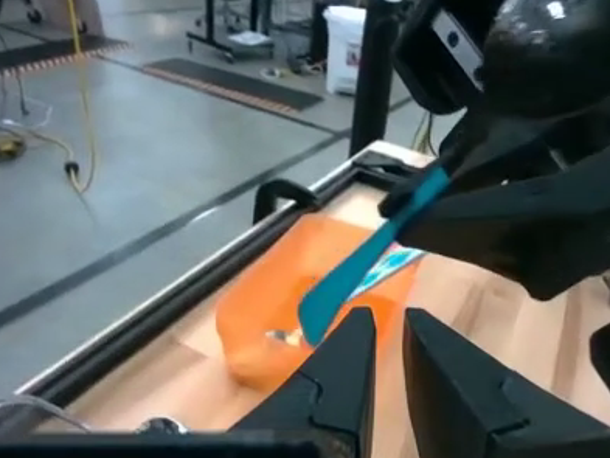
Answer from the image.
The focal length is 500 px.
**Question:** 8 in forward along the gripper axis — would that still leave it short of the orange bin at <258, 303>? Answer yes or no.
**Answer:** Yes.

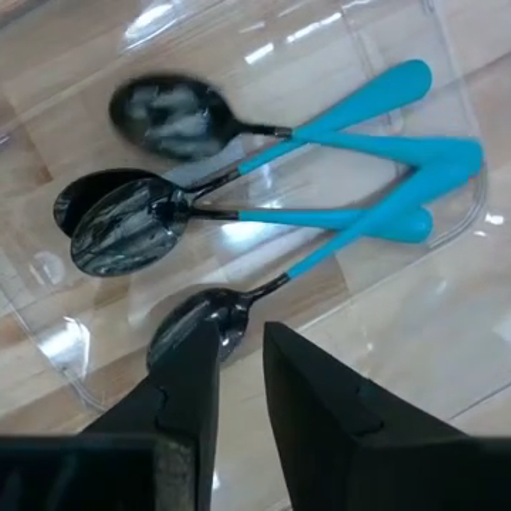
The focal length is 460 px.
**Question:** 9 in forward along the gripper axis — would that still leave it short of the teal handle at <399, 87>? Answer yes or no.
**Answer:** No.

